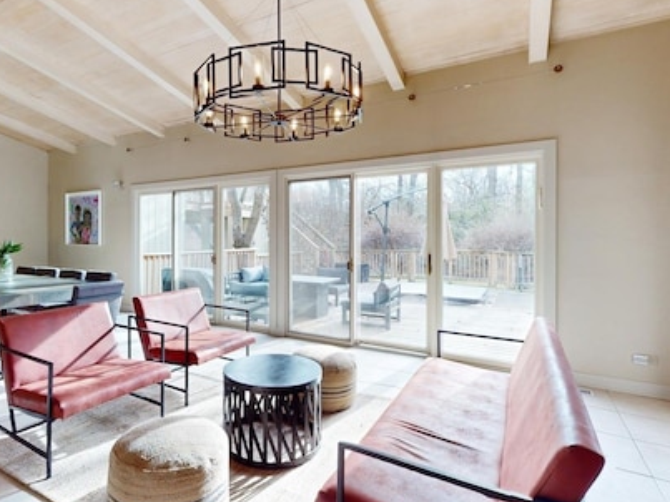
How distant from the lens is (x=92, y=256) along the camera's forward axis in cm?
745

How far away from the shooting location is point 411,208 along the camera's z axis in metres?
5.03

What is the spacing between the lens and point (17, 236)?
24.5 ft

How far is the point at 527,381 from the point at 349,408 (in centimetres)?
165

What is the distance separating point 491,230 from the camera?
4679 mm

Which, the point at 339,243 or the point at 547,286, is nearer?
the point at 547,286

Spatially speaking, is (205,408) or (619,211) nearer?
(205,408)

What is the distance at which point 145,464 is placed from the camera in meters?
1.81

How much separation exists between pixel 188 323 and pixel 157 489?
2317 millimetres

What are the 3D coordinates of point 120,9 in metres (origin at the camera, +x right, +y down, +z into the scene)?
(-2.01, -2.27, 3.84)

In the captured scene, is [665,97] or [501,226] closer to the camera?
[665,97]

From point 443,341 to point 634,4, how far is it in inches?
133

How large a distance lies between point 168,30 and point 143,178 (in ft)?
10.3

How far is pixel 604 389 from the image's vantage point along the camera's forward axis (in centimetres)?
425

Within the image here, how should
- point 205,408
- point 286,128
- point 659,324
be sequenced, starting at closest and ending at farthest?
point 205,408 < point 659,324 < point 286,128

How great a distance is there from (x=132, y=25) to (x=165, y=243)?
3.56 meters

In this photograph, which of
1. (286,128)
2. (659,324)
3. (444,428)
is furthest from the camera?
(286,128)

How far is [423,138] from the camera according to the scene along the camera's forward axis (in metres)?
4.81

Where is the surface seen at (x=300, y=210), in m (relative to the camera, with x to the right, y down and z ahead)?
(-0.47, -0.52, 5.61)

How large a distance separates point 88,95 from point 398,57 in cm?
379

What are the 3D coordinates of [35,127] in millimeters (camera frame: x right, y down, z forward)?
(-5083, -2102, 6845)

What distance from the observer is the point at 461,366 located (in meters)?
3.22

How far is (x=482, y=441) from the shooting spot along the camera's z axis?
7.19ft
